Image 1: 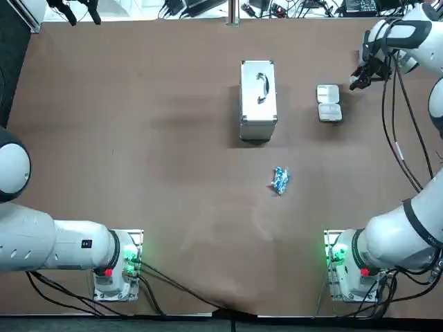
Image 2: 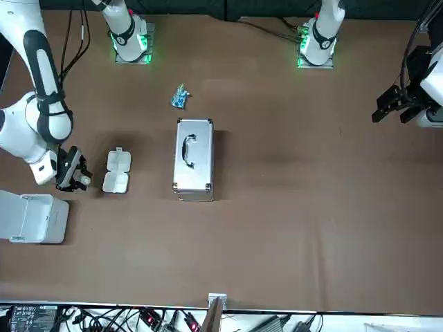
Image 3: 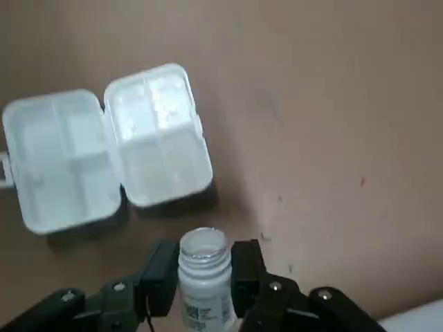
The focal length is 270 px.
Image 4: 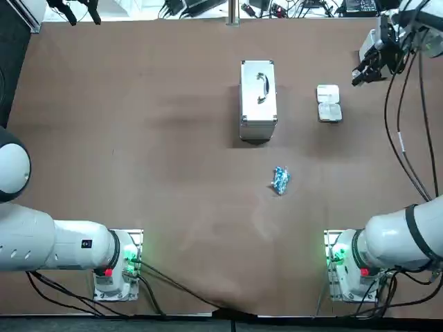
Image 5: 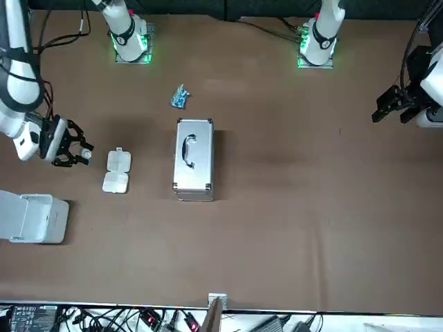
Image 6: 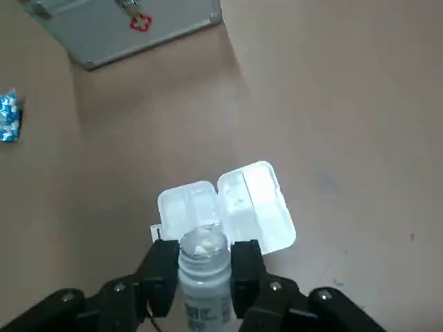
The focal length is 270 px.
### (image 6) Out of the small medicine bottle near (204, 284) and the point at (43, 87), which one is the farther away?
the point at (43, 87)

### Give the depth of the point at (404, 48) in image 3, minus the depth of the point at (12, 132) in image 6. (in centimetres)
-17.2cm

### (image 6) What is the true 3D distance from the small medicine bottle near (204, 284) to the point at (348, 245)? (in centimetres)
25.7cm

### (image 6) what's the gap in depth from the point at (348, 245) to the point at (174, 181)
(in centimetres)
5.5cm

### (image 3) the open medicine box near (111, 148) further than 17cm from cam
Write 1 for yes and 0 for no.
1

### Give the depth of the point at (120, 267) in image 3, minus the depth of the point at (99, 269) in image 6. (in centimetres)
-12.1cm

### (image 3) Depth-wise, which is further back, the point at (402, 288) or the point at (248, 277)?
the point at (402, 288)

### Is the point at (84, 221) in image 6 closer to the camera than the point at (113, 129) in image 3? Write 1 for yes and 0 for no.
0

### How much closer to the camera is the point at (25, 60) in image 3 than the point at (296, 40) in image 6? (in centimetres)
17.2cm

